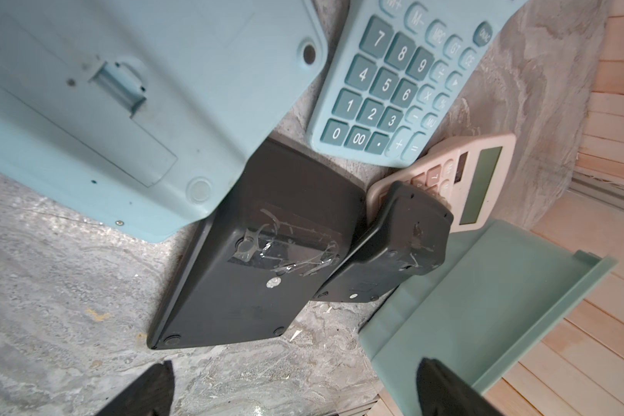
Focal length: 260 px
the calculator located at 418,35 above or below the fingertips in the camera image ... Above
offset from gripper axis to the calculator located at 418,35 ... Right by 72 millimeters and up by 112 millimeters
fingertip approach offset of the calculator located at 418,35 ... 118 millimeters
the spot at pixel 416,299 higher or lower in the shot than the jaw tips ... Higher
